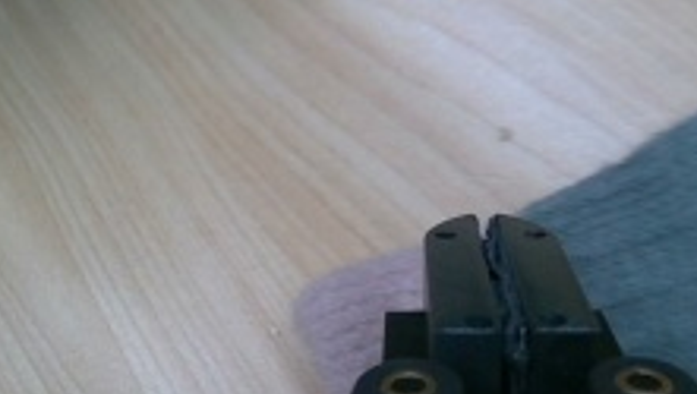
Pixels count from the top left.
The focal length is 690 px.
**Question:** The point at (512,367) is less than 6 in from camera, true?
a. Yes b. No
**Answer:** a.

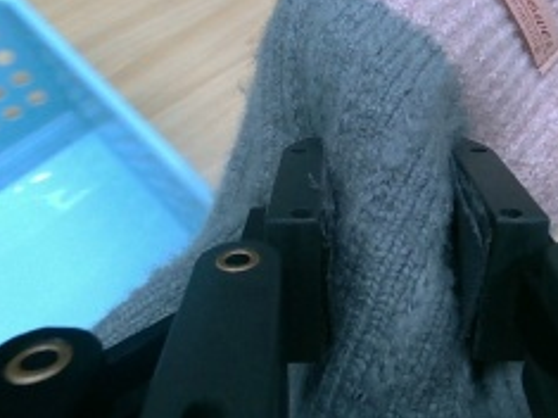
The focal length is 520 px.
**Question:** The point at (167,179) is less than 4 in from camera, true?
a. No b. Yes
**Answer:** a.

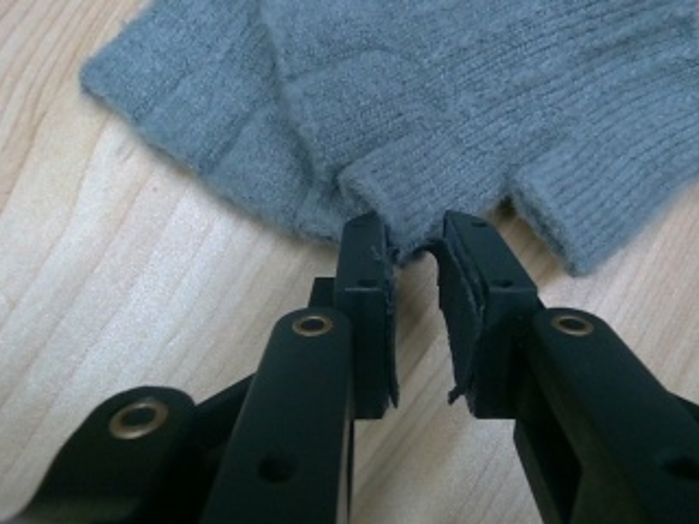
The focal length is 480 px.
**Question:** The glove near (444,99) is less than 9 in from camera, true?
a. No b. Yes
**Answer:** b.

